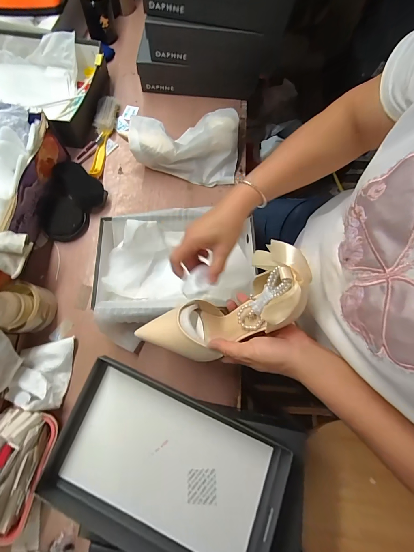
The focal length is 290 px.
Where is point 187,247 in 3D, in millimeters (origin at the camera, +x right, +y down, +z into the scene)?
(-30, -46, 411)

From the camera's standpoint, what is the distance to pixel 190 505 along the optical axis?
46.8 centimetres

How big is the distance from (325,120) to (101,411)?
530 millimetres

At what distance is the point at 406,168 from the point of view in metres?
0.243

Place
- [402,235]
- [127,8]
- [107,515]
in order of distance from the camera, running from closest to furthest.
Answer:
[402,235] → [107,515] → [127,8]

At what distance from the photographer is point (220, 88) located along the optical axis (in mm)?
667

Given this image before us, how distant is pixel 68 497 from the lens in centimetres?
44.5

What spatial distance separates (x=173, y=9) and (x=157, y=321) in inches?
23.72

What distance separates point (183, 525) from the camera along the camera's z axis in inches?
18.24

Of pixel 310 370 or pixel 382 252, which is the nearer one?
pixel 382 252

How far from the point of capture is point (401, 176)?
24.8 cm

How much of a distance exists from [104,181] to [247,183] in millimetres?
401

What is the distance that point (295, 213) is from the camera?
23.60 inches

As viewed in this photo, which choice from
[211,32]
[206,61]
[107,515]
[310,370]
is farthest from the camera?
[206,61]

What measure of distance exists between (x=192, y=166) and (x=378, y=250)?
1.520ft

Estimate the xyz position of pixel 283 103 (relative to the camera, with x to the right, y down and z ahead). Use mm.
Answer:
(292, -680, 1060)

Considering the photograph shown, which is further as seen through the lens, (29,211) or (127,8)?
(127,8)

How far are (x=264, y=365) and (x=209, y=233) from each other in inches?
7.06

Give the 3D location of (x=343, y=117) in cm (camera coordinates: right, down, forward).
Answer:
(17.7, -21.2, 36.9)

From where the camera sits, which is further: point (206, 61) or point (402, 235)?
point (206, 61)

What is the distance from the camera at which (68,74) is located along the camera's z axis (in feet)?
2.113

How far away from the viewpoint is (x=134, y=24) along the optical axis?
75.8cm

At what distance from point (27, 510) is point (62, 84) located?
84.8 centimetres
